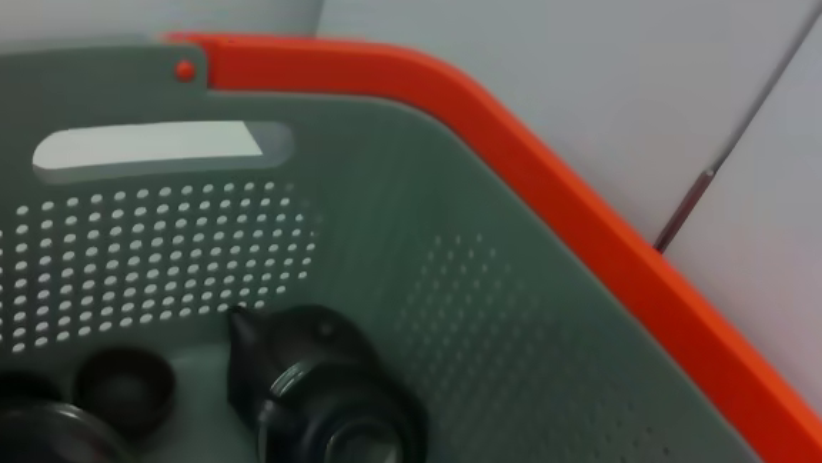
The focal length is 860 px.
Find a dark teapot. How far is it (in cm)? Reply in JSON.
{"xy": [324, 419], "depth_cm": 38.4}
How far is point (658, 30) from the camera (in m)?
0.381
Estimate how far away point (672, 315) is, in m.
0.318
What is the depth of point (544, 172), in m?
0.365
